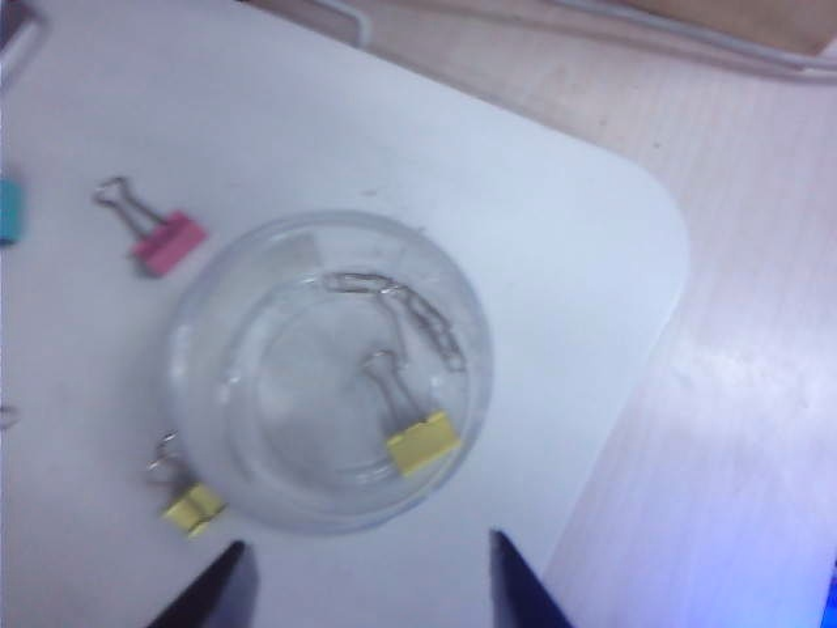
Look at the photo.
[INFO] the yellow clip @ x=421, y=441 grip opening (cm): 1.5
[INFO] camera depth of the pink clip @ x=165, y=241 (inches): 9.5
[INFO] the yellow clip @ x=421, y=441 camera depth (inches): 9.1
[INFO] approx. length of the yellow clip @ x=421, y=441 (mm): 27
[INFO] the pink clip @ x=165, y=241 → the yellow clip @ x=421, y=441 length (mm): 131
